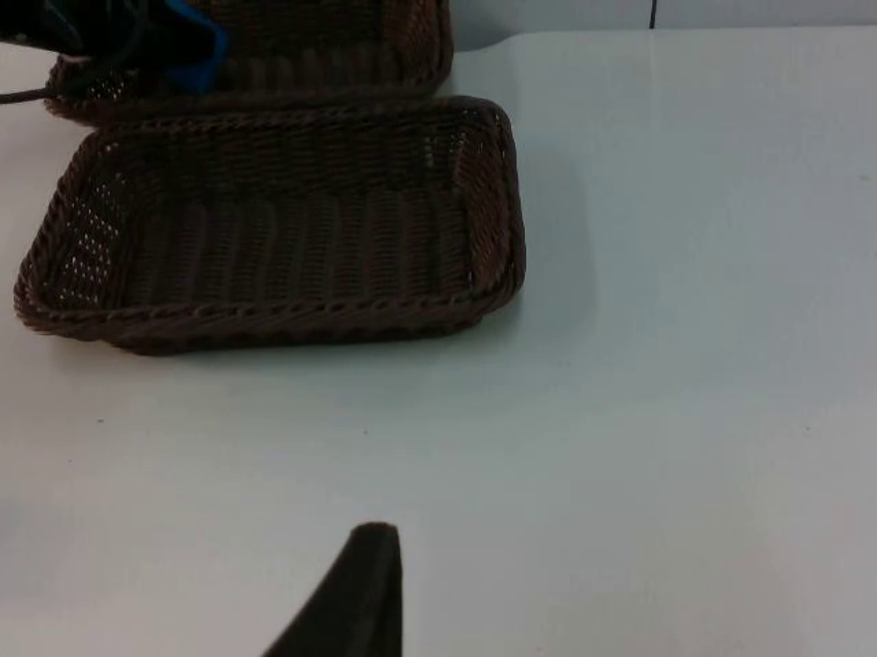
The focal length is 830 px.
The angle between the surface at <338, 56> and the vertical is 89°.
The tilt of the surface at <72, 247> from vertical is 19°.
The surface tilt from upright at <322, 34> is 14°.
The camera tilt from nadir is 42°.
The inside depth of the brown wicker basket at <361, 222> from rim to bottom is 5.2 centimetres.
